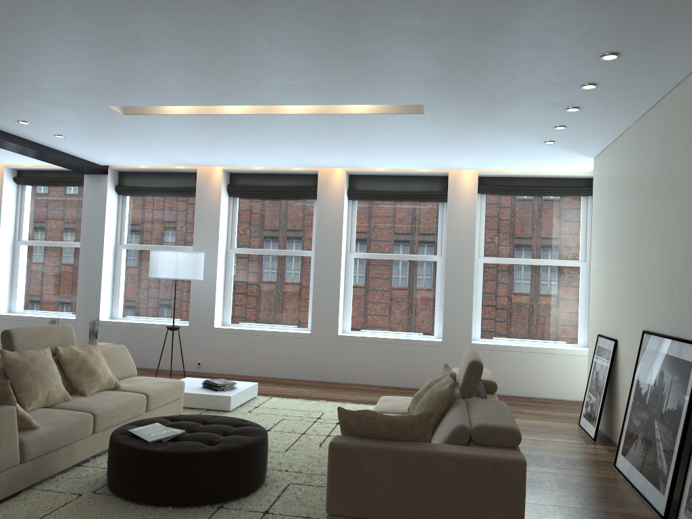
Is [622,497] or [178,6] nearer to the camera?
[178,6]

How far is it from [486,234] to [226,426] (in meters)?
5.34

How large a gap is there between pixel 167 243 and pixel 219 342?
1832 mm

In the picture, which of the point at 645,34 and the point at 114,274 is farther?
the point at 114,274

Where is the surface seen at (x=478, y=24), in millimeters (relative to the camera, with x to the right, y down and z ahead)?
(791, -1405, 3586)

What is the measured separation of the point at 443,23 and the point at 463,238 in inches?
190

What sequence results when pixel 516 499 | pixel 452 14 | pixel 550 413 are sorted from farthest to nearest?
pixel 550 413 > pixel 452 14 > pixel 516 499

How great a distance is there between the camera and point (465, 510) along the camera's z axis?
2986 mm

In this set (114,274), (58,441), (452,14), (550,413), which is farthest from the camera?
(114,274)

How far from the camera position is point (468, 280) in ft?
26.8

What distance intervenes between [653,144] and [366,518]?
3.81 m

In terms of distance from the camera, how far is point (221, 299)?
8976 millimetres

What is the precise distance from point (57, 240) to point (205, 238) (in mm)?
2715

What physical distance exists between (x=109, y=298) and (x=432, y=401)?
272 inches

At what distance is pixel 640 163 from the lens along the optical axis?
5249mm

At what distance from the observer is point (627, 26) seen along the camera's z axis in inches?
138

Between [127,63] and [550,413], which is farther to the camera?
[550,413]

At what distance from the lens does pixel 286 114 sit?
573 centimetres

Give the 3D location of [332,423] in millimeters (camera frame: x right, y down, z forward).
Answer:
(-130, 1622, 5933)

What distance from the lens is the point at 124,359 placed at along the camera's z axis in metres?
5.91

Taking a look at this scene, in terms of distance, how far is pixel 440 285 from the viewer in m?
8.54

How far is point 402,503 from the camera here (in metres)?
3.04

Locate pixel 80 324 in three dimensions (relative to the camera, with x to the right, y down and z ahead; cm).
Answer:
(-403, 98, 910)
